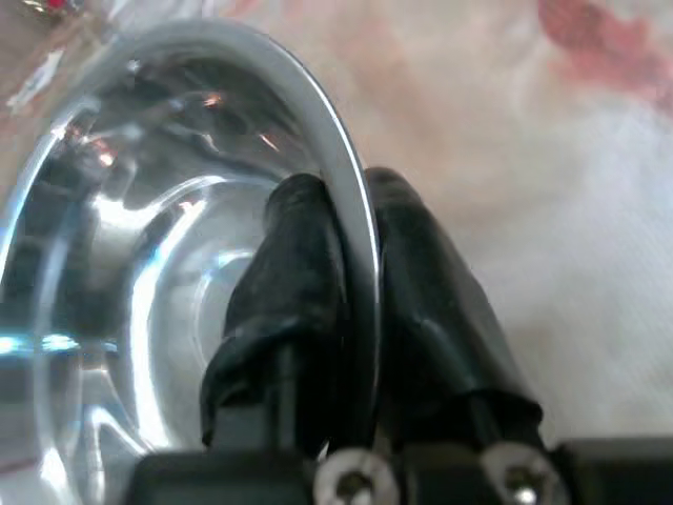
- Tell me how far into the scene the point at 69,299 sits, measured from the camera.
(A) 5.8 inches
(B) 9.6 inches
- (A)
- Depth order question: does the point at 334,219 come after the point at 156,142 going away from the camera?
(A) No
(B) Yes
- (A)
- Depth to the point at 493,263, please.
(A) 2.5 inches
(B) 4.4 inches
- (B)
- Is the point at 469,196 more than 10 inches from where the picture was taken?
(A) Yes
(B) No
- (B)
